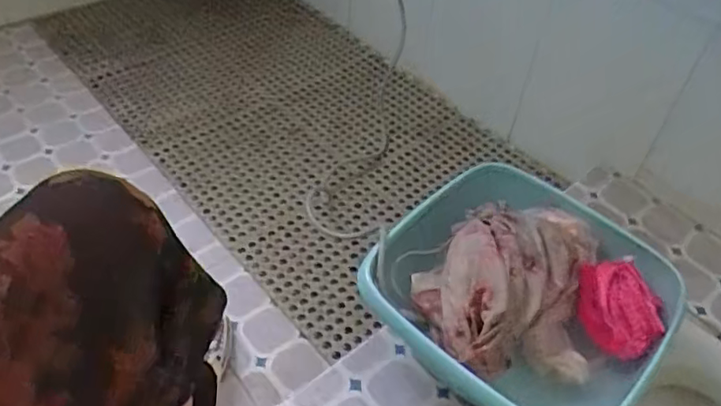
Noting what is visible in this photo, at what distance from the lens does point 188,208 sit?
1027 millimetres

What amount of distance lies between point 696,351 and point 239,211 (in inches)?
28.55

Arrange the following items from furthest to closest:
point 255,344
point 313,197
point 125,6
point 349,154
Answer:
point 125,6 → point 349,154 → point 313,197 → point 255,344

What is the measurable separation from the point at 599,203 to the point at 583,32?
29.3 centimetres

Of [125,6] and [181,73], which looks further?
[125,6]

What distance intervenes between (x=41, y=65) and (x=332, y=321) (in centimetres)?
98.1

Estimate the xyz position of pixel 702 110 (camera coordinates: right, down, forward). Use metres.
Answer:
(0.526, -0.143, 0.897)

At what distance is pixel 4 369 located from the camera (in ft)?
1.054

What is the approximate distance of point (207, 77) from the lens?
122.3 centimetres

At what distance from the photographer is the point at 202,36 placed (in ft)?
4.705

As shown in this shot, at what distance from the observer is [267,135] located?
45.37 inches

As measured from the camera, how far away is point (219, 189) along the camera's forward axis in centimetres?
105.3

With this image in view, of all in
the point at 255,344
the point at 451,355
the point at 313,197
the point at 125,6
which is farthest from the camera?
the point at 125,6

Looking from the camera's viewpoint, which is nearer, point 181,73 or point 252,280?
point 252,280

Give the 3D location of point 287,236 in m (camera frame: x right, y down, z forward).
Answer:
(-0.123, 0.057, 0.984)

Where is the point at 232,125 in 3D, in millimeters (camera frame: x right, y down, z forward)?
(-263, -159, 1195)

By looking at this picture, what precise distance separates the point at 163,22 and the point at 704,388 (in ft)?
4.633

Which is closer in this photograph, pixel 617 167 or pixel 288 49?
pixel 617 167

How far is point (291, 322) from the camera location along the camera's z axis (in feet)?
2.853

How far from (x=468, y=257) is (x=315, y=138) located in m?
0.579

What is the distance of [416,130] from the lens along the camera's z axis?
1.188 m

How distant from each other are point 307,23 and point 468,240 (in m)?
0.874

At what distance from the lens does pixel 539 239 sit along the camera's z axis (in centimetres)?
71.0
